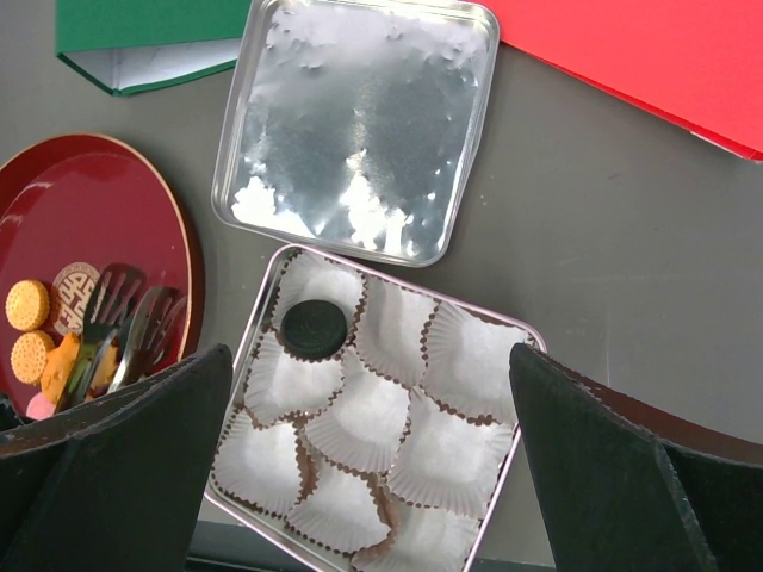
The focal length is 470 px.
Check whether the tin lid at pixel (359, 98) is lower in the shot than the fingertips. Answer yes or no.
No
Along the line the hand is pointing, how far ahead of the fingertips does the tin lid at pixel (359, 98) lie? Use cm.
24.2
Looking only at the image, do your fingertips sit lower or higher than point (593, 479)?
Higher
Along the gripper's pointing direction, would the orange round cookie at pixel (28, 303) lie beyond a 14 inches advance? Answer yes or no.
No
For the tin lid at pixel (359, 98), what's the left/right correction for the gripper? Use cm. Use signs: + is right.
-1.1
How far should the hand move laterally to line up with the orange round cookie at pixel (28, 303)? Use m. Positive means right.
-0.326
